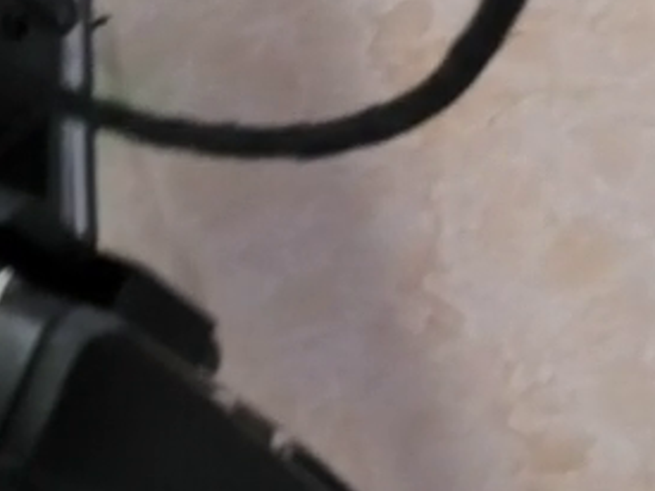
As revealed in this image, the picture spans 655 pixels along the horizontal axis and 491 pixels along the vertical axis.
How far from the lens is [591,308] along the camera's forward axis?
381mm

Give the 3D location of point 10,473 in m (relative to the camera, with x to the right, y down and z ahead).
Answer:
(-0.037, 0.026, 0.139)

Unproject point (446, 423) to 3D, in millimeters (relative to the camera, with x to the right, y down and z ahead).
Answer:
(36, 55, 373)

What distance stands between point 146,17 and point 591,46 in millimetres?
201

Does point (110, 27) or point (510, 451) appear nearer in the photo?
point (510, 451)

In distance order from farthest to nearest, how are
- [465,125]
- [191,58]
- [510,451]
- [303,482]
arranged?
[191,58], [465,125], [510,451], [303,482]

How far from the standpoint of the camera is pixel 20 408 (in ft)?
0.462

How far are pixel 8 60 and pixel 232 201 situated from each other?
11.3 cm

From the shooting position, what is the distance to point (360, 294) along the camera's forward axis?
411mm

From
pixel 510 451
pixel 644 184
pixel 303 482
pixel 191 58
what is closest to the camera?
pixel 303 482

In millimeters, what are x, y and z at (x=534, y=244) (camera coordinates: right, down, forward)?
(69, 0, 402)

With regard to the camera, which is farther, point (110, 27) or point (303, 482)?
point (110, 27)

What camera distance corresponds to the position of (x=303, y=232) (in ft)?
1.424

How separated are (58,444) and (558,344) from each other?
0.261 m

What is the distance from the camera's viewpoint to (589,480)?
34.8 cm

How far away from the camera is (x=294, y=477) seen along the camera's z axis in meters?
0.138

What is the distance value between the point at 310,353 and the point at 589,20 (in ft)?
0.558

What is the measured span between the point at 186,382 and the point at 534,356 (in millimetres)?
251

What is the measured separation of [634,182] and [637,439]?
0.097 meters

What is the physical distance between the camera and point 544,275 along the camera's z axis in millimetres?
394

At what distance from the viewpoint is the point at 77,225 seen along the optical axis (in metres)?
0.464

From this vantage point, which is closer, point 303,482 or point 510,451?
point 303,482

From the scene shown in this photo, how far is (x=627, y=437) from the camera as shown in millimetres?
352
